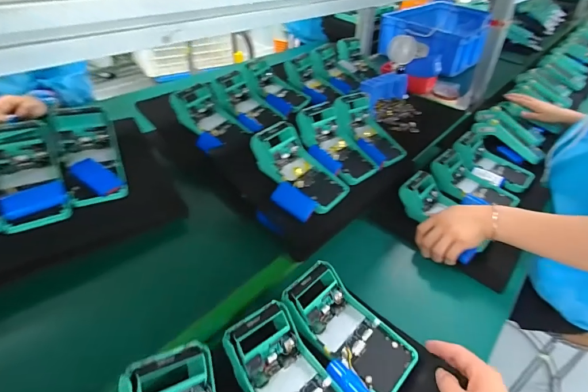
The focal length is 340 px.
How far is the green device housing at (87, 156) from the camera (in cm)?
56.2
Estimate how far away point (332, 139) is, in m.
0.630
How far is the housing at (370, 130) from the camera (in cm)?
70.2
